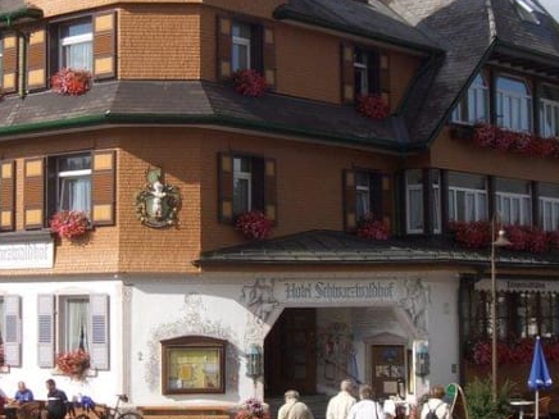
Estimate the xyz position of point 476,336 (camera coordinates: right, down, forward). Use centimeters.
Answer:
(452, 292, 3226)

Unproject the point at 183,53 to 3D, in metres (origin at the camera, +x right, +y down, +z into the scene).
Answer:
(-2.09, -3.43, 30.16)

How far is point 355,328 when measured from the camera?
105 feet

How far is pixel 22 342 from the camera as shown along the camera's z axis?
31450mm

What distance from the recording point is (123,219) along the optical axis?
29.6 meters

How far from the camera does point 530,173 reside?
39155 mm

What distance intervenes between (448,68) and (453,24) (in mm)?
1970

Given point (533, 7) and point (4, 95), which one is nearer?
point (4, 95)

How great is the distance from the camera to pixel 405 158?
3555 cm

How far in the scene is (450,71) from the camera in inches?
1424

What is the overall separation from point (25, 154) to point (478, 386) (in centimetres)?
1142

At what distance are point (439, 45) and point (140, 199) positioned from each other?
1119 centimetres

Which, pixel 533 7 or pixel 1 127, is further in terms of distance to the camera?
pixel 533 7

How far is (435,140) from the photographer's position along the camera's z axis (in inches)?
1375

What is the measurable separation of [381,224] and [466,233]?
238 cm

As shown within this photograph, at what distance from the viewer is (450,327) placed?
104 ft

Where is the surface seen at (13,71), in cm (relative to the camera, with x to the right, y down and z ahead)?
(-628, -327, 3234)

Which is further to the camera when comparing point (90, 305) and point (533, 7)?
point (533, 7)

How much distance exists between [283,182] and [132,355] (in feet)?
18.3

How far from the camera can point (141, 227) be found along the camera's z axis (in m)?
29.6

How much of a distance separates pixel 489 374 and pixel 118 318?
29.3ft
